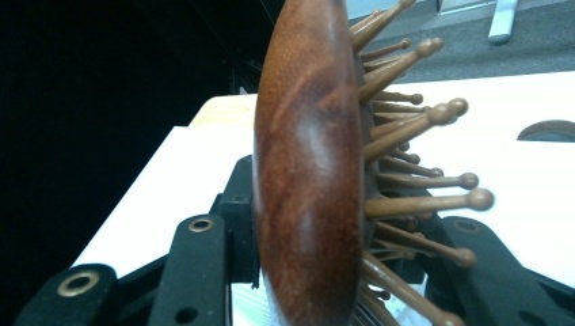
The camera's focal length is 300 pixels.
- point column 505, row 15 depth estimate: 1101mm
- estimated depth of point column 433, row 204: 60mm
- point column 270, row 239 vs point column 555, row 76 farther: point column 555, row 76
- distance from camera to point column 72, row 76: 988mm
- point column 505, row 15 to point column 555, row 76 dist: 1110mm
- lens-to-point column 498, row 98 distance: 292mm
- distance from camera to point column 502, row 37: 1053mm
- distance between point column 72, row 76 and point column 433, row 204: 1233mm
